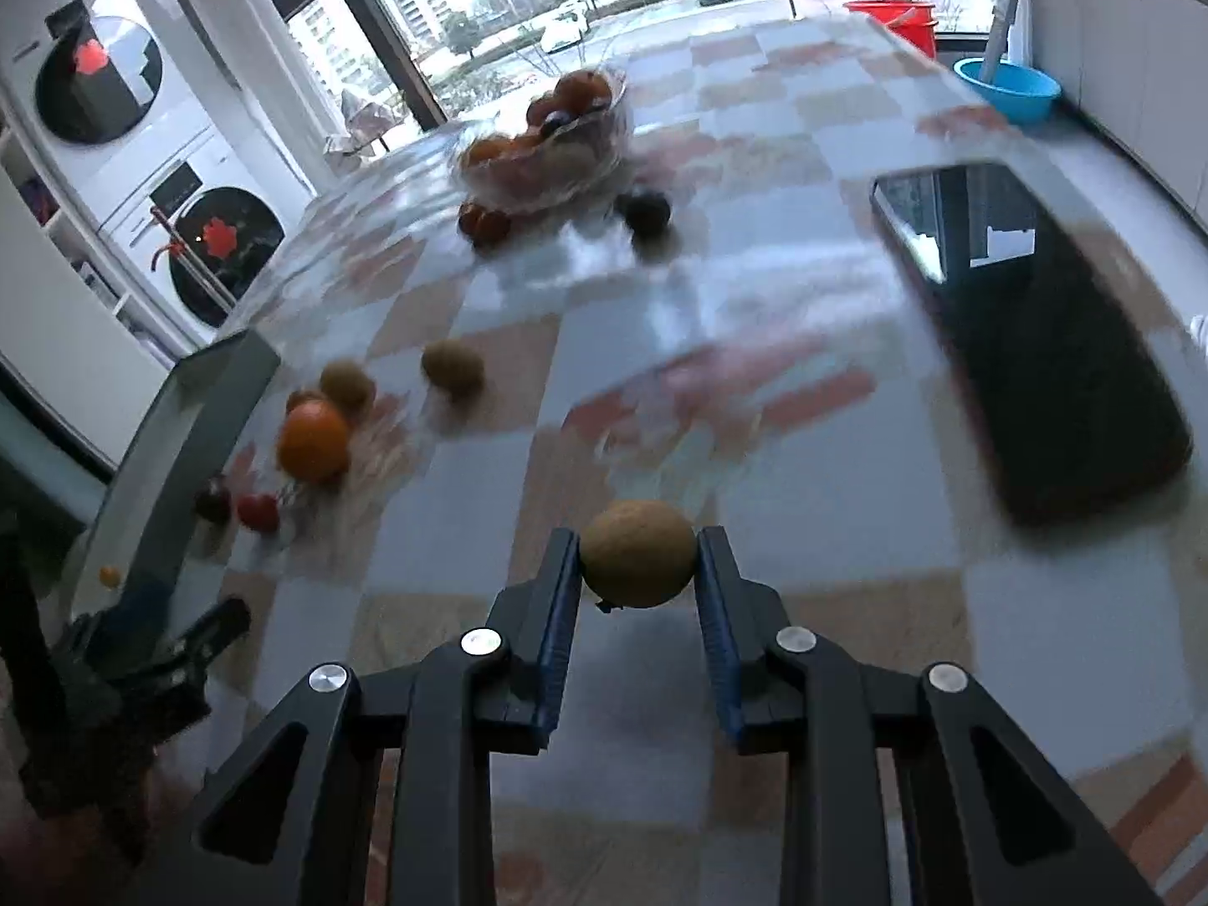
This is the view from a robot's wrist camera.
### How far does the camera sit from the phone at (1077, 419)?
10.5 cm.

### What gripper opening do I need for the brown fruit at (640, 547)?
2.5 cm.

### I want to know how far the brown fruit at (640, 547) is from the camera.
10.6 cm.

